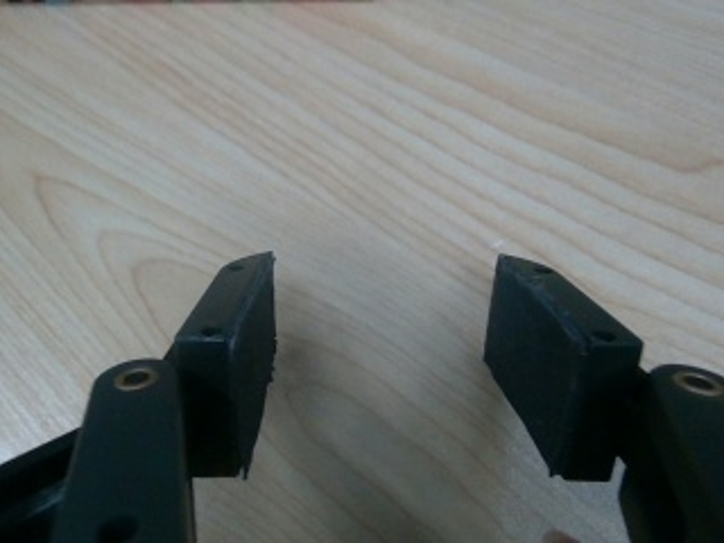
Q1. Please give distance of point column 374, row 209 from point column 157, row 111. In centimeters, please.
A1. 7.8 cm

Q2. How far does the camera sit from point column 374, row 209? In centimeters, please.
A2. 13.6 cm

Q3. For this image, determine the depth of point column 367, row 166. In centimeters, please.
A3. 14.3 cm

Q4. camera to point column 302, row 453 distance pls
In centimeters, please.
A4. 10.4 cm

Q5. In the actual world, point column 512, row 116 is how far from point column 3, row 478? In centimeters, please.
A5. 15.3 cm

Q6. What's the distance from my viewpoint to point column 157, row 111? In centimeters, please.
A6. 15.2 cm

